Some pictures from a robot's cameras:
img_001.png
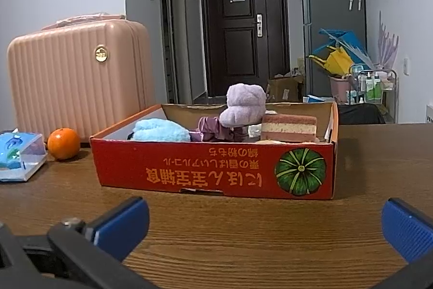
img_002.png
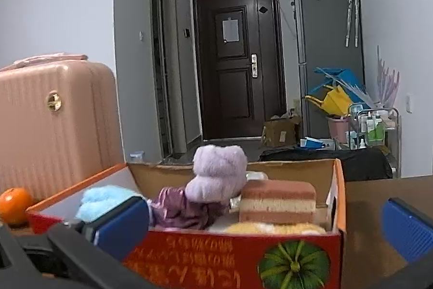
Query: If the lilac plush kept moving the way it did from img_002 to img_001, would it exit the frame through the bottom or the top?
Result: the top
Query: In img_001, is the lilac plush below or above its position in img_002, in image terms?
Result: above
